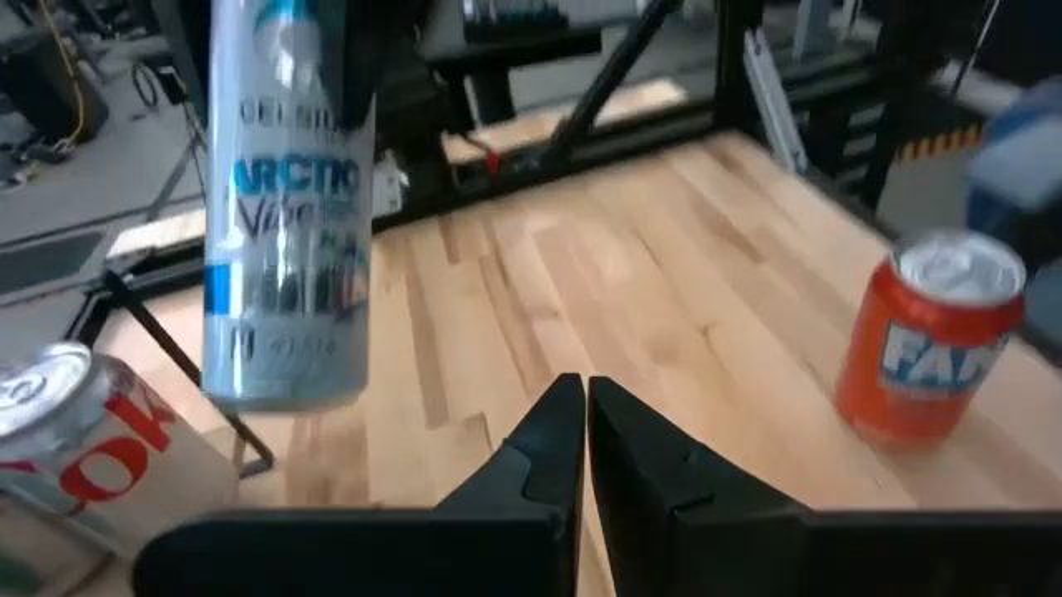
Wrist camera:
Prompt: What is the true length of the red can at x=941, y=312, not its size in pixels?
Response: 12.6 centimeters

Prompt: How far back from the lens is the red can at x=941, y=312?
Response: 24.9 centimeters

